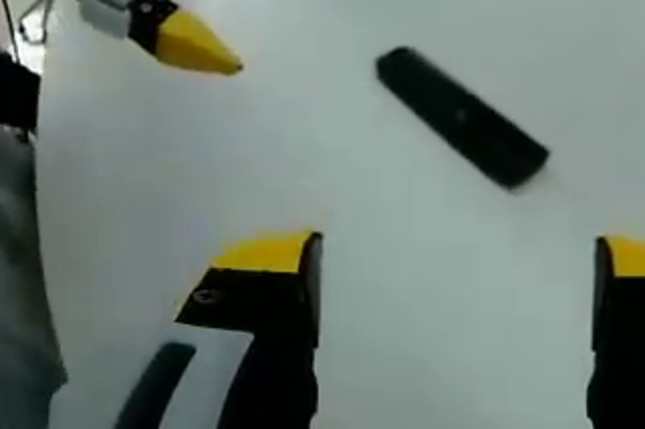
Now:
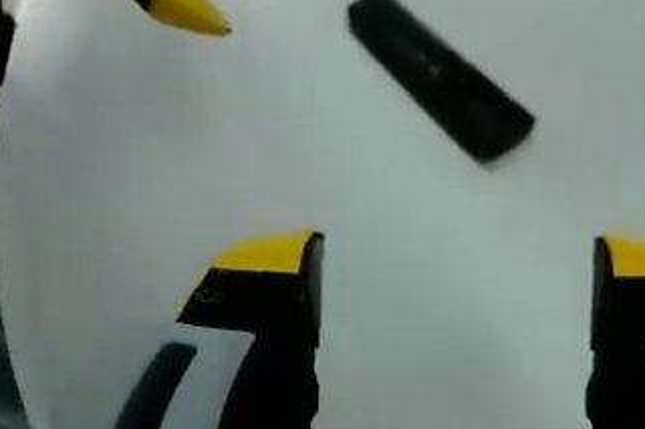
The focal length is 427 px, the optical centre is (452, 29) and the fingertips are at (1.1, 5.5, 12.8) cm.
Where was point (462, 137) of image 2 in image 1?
[487, 171]
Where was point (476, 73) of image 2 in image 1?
[494, 114]
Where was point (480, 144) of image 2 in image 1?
[502, 176]
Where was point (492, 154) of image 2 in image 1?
[512, 184]
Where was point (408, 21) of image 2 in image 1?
[431, 71]
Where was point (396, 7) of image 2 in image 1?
[418, 59]
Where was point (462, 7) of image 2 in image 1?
[473, 54]
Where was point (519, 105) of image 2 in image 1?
[533, 140]
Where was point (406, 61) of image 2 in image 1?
[433, 107]
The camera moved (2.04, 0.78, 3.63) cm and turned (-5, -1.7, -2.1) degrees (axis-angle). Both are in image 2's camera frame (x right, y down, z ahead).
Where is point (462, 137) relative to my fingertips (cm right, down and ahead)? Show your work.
Match in image 1: (487, 171)
Lens distortion: small
With the camera's turn undone = (487, 171) rotated by (5, 1.7, 2.1) degrees = (494, 132)
Shift in x = 494 - 462 = 32 px
Pixels from centre = 494 - 452 = 42 px
Depth = (focal length * move right - pixels from centre * move ahead) / shift = (427 * 2.04 - 42 * 3.63) / 32 = (871.08 - 152.46) / 32 = 718.62 / 32 = 22.5 cm
Right of the camera = (x - centre x) * depth / focal length = (462 - 452) * 22.5 / 427 = 0.5 cm
Down from the camera = (y - centre y) * depth / focal length = (137 - 29) * 22.5 / 427 = 5.7 cm
From the fingertips = (right, down, depth) - fingertips = (0.5, 5.7, 22.5) - (1.1, 5.5, 12.8) = (-0.6, 0.2, 9.7) cm
Would closing now pinch that exact spot? no
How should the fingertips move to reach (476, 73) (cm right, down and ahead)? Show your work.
Match in image 1: (494, 114)
Lens distortion: small
With the camera's turn undone = (494, 114) rotated by (5, 1.7, 2.1) degrees = (504, 78)
Shift in x = 504 - 476 = 28 px
Pixels from centre = 504 - 452 = 52 px
Depth = (focal length * move right - pixels from centre * move ahead) / shift = (427 * 2.04 - 52 * 3.63) / 28 = (871.08 - 188.76) / 28 = 682.32 / 28 = 24.4 cm
Right of the camera = (x - centre x) * depth / focal length = (476 - 452) * 24.4 / 427 = 1.4 cm
Down from the camera = (y - centre y) * depth / focal length = (73 - 29) * 24.4 / 427 = 2.5 cm
From the fingertips = (right, down, depth) - fingertips = (1.4, 2.5, 24.4) - (1.1, 5.5, 12.8) = (0.3, -3.0, 11.6) cm
Would closing now pinch that exact spot? no
